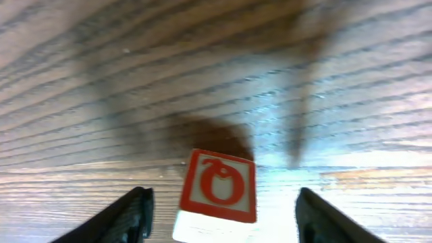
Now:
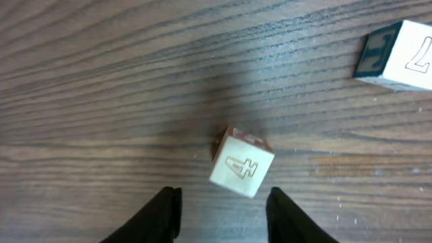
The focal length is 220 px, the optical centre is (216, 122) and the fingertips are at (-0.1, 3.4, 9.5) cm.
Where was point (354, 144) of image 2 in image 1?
[402, 156]
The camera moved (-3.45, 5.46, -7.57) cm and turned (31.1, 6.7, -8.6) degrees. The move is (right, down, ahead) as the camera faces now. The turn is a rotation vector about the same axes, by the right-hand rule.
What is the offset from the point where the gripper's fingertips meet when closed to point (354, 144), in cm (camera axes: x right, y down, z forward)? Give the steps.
Same point in image 1: (402, 156)
Lens distortion: small
Without the rotation = (402, 156) rotated by (-31.1, -6.7, 8.6) degrees = (392, 329)
Parallax in y = 329 - 144 = 185 px
Pixels from centre = 329 - 122 = 207 px
Depth = (focal length × move down - pixels from centre × move ahead) / parallax = (220 × 5.46 - 207 × (-7.57)) / 185 = (1201.2 - (-1566.99)) / 185 = 2768.19 / 185 = 15.0 cm
Right of the camera = (x - centre x) × depth / focal length = (354 - 216) × 15.0 / 220 = 9.4 cm
Down from the camera = (y - centre y) × depth / focal length = (144 - 122) × 15.0 / 220 = 1.5 cm
From the fingertips = (right, down, depth) - fingertips = (9.4, 1.5, 15.0) - (-0.1, 3.4, 9.5) = (9.5, -1.9, 5.5) cm
Between the fingers? no
